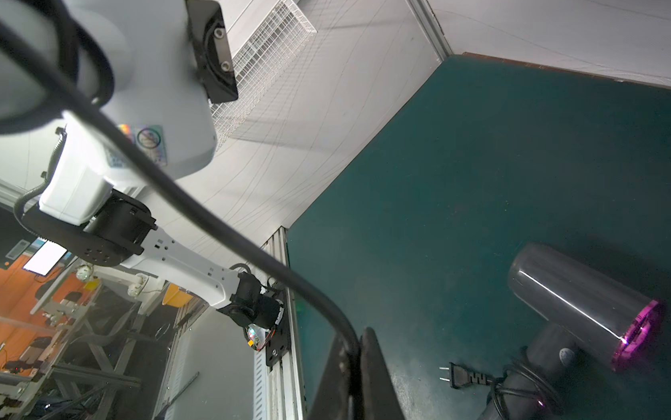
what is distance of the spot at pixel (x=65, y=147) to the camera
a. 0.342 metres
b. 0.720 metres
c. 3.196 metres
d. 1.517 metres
a. 0.342 metres
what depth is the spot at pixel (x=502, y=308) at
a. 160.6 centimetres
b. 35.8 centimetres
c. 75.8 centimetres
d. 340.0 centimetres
b. 35.8 centimetres
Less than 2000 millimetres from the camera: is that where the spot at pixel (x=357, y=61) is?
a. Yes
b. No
a. Yes
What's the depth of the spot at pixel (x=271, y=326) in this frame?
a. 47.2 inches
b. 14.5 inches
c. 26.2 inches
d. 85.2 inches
c. 26.2 inches
